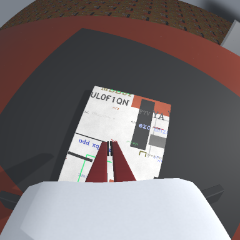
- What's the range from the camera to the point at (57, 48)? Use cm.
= 25.3
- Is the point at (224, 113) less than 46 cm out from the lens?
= Yes.
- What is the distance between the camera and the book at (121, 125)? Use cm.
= 17.4
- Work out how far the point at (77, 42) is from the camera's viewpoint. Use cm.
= 25.8
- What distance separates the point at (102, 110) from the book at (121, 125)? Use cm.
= 3.4
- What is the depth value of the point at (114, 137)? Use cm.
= 16.8
